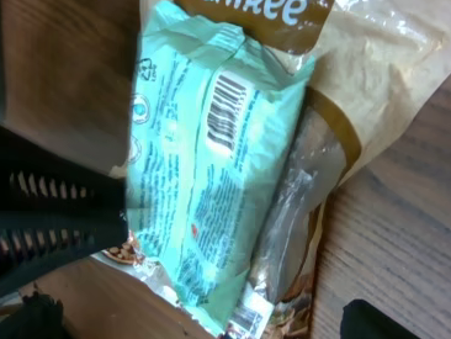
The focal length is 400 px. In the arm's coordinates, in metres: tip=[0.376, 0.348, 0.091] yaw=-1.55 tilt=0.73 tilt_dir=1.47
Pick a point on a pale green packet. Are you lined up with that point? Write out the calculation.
Pale green packet: pixel (217, 94)
Going straight down, the gripper lands at: (370, 197)
Error right in the image: about -0.039 m
Error up in the image: about 0.043 m
Image right, in the arm's axes = (cos(yaw), sin(yaw)) = (cos(-1.55), sin(-1.55)) = (0.021, -1.000)
Image up, in the arm's axes = (-sin(yaw), cos(yaw)) = (1.000, 0.021)
Move = error right * image right + error up * image up = -0.039 * (0.021, -1.000) + 0.043 * (1.000, 0.021) = (0.042, 0.040) m
New position = tip + move = (0.376, 0.348) + (0.042, 0.040) = (0.418, 0.388) m
Length of the move = sqrt(0.042^2 + 0.040^2) = 0.058 m
Lined up (within 0.02 m)? 0.058 >= 0.02, so no
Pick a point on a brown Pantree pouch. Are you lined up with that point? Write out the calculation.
Brown Pantree pouch: pixel (386, 12)
Going straight down, the gripper lands at: (370, 197)
Error right in the image: about 0.000 m
Error up in the image: about 0.069 m
Image right, in the arm's axes = (cos(yaw), sin(yaw)) = (cos(-1.55), sin(-1.55)) = (0.021, -1.000)
Image up, in the arm's axes = (-sin(yaw), cos(yaw)) = (1.000, 0.021)
Move = error right * image right + error up * image up = 0.000 * (0.021, -1.000) + 0.069 * (1.000, 0.021) = (0.069, 0.001) m
New position = tip + move = (0.376, 0.348) + (0.069, 0.001) = (0.445, 0.349) m
Length of the move = sqrt(0.069^2 + 0.001^2) = 0.069 m
Lined up (within 0.02 m)? 0.069 >= 0.02, so no
